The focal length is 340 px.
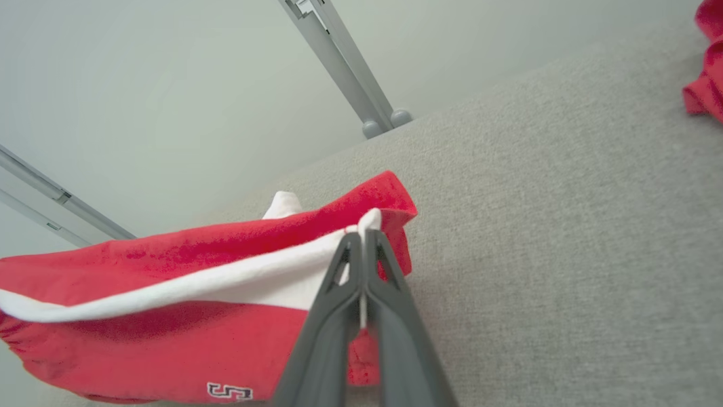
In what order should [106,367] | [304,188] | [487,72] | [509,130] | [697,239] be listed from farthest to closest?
[487,72]
[304,188]
[509,130]
[106,367]
[697,239]

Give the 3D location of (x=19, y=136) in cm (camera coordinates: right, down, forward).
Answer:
(-100.3, -19.8, 92.6)

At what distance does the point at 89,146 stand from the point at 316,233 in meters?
1.058

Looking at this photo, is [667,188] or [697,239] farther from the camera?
[667,188]

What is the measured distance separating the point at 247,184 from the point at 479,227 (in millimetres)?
809

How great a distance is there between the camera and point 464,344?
0.164 metres

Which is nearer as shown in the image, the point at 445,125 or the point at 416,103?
the point at 445,125

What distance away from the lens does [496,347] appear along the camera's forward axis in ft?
0.509

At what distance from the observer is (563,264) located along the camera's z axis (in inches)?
6.52

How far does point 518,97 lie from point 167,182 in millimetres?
984

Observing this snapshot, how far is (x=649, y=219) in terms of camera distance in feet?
0.521

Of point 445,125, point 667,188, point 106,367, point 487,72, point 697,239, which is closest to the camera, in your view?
point 697,239

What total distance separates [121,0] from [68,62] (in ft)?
0.801

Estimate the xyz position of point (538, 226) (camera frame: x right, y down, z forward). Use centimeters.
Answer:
(9.8, 1.3, 18.7)

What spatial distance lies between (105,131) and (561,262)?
3.474 ft

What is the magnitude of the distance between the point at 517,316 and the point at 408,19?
1.739 feet

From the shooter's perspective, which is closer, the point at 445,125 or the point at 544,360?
the point at 544,360

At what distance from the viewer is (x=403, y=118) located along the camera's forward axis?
685mm

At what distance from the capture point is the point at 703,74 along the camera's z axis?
17.8 centimetres

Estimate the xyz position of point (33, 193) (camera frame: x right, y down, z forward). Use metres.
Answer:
(-1.037, -0.033, 1.003)

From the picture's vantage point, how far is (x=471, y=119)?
0.301m

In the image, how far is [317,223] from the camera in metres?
0.172

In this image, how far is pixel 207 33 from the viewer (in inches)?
24.94
